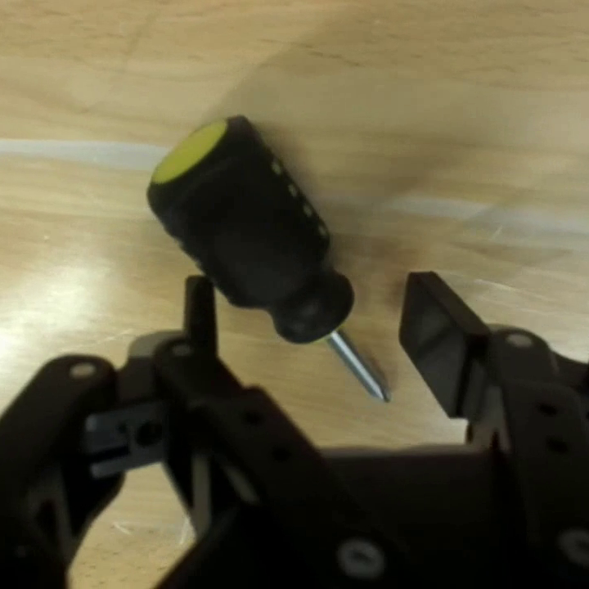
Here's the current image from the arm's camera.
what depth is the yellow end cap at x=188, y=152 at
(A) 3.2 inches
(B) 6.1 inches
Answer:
B
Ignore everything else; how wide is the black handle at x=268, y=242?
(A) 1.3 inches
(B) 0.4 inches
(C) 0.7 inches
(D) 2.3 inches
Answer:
A
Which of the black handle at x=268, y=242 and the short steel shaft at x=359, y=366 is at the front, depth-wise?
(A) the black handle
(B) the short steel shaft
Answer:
A
